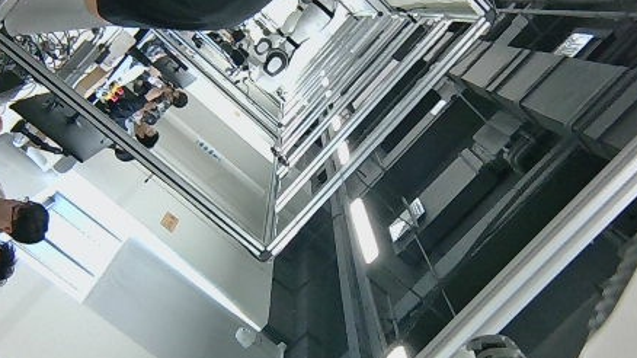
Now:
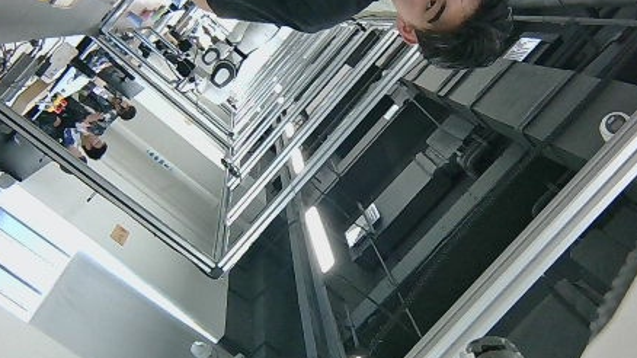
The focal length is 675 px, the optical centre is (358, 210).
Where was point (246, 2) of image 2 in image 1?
moved
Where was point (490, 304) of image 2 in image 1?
[539, 273]
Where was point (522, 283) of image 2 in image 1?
[571, 252]
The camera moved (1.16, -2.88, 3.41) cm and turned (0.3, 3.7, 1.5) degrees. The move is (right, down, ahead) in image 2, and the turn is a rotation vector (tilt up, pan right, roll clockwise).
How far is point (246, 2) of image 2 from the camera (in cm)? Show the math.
Match in image 1: it moved, so can't triangulate
Depth by eye: about 136.9 cm
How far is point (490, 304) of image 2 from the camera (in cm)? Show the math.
Match in image 1: (539, 273)
Lens distortion: small
Corrected for the turn = (539, 273) rotated by (-0.3, -3.7, -1.5) degrees = (495, 271)
Shift in y = 271 - 304 = -33 px
Pixels from centre = 271 - 210 = 61 px
Depth = (focal length * move down - pixels from centre * move ahead) / shift = (675 * (-2.88) - 61 * 3.41) / (-33) = (-1944 - 208.01) / (-33) = -2152.01 / (-33) = 65.2 cm
